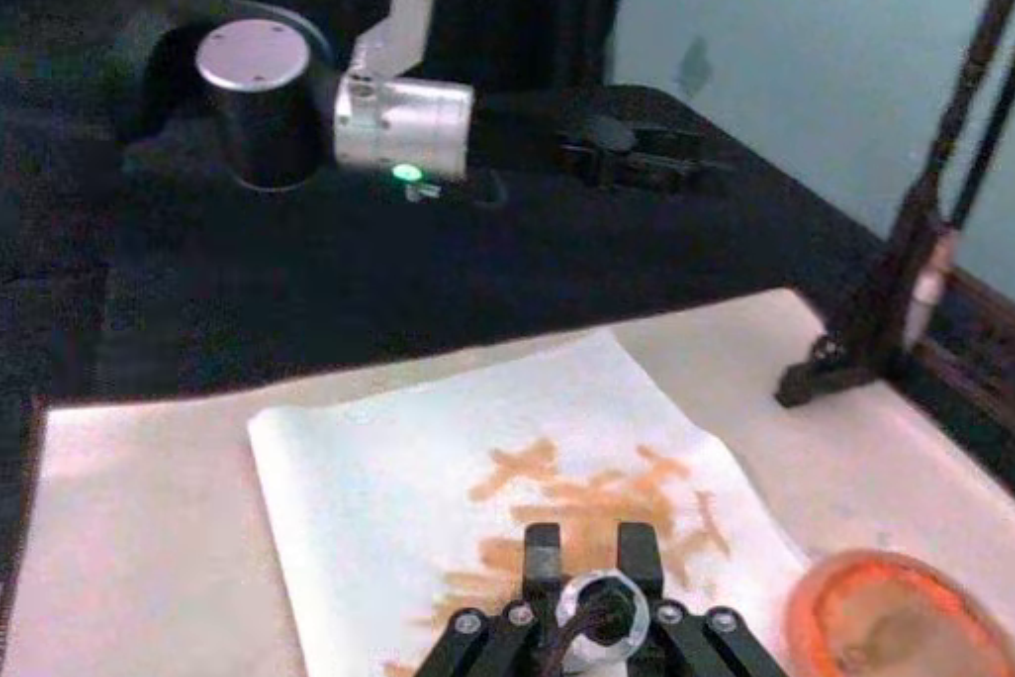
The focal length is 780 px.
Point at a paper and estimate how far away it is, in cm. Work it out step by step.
Pixel: (402, 495)
Endpoints: (287, 588), (747, 481)
Size in pixels = sqrt((747 - 287)^2 + (588 - 481)^2) = 472 px
Real size ≈ 22.8 cm
Depth = focal length * real size / size in pixels = 780 * 22.8 / 472 = 37.7 cm
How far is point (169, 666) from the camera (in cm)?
31.5
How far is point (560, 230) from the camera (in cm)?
63.6
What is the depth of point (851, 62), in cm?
66.6
